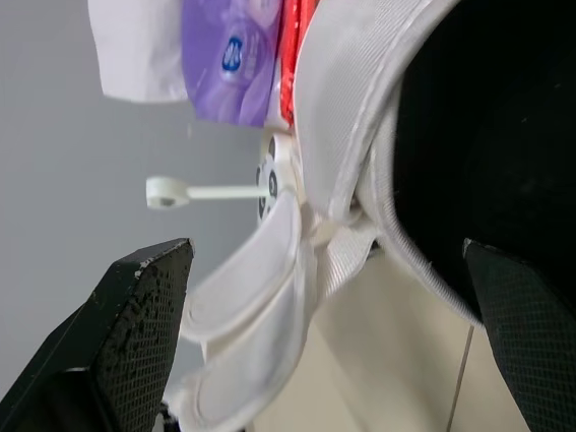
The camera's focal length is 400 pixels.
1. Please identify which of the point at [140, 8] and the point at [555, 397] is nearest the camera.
the point at [555, 397]
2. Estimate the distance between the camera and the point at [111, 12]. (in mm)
343 millimeters
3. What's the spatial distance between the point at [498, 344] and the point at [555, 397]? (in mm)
17 millimeters
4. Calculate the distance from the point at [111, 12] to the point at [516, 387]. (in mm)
389 millimeters
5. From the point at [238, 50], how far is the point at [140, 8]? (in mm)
93 millimeters
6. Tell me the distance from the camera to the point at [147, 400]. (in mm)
70 millimeters
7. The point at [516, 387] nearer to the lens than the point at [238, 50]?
yes
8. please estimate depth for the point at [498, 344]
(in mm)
82 millimeters
